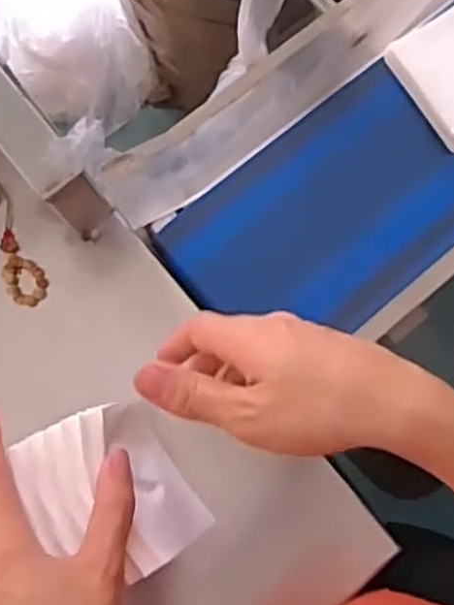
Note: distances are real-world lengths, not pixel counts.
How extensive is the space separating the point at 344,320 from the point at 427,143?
14.8 cm

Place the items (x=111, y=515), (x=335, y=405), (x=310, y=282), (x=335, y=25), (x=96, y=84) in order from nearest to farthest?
1. (x=335, y=405)
2. (x=111, y=515)
3. (x=335, y=25)
4. (x=310, y=282)
5. (x=96, y=84)

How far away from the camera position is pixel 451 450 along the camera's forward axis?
351 mm

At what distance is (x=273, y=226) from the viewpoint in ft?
1.80

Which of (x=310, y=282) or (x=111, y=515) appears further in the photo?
(x=310, y=282)

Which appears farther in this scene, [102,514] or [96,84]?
[96,84]

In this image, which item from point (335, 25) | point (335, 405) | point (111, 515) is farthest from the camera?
point (335, 25)

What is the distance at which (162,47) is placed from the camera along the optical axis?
1276mm

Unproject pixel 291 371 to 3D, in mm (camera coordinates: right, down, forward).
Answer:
(31, 32, 375)

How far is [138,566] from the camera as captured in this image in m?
0.44

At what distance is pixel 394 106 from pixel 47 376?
0.32m

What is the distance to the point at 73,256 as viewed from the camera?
0.57 m

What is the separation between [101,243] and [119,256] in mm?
17

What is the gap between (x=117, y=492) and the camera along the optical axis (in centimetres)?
44.0

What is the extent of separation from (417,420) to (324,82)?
0.936 ft

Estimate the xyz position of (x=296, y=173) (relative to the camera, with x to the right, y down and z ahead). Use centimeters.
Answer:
(5.0, -9.4, 55.5)

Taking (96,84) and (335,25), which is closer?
(335,25)

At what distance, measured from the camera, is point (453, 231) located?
54.9 centimetres

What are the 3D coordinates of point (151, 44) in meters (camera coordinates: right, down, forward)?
(-0.128, -0.438, 1.278)

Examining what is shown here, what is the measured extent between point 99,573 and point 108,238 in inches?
9.50

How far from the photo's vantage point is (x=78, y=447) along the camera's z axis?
17.80 inches

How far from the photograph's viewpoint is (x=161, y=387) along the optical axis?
1.286ft

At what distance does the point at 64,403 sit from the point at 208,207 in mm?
170
